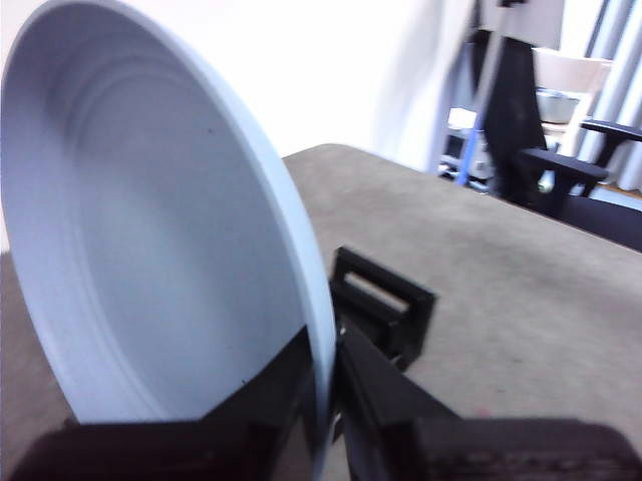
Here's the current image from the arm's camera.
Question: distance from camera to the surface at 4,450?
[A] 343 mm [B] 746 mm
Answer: [A]

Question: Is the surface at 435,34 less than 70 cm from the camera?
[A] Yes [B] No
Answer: [B]

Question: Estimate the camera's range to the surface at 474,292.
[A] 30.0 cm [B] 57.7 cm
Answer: [B]

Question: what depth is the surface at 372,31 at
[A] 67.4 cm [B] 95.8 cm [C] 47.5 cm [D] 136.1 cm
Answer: [B]

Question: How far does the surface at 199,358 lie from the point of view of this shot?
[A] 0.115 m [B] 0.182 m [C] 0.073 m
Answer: [B]

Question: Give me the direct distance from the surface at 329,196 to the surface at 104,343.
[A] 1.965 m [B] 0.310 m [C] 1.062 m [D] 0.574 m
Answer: [D]

